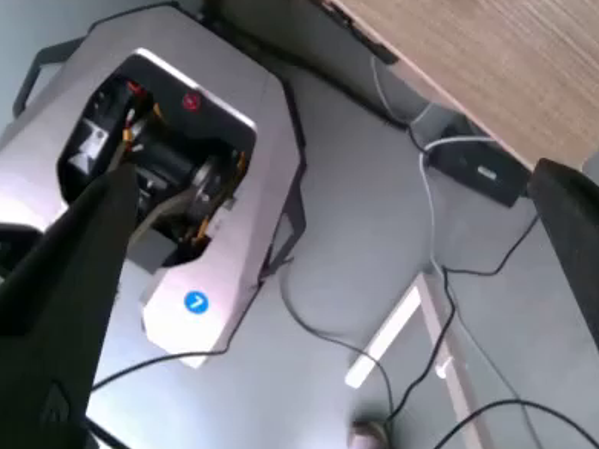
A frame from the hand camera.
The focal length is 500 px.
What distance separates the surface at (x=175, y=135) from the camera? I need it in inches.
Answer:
36.9 inches or so.
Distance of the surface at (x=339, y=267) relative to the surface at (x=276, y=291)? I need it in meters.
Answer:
roughly 0.168 meters
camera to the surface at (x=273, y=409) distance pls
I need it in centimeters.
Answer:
129.7 centimeters from the camera.
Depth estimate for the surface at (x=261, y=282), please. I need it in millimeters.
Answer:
The camera is 1008 millimeters from the surface at (x=261, y=282).
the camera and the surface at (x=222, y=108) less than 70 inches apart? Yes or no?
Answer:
yes
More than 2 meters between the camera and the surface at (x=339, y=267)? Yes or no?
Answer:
no
